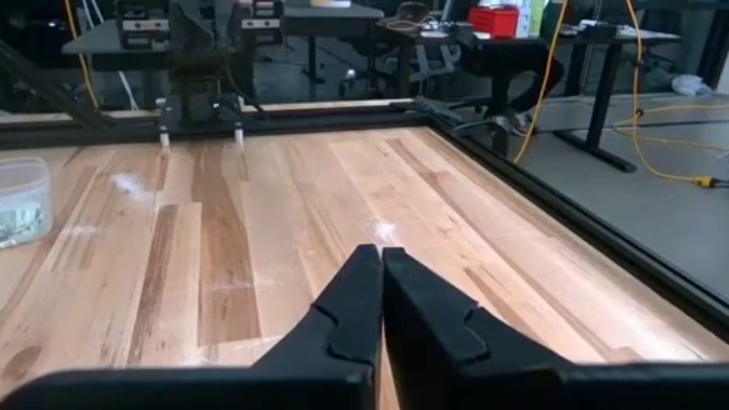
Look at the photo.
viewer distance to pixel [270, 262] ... 42.2 centimeters
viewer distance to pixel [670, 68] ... 421.3 centimeters
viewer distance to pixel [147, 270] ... 40.3 centimeters
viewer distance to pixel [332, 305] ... 7.5 centimeters
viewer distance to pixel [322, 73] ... 351.1 centimeters
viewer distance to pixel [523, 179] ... 59.5 centimeters
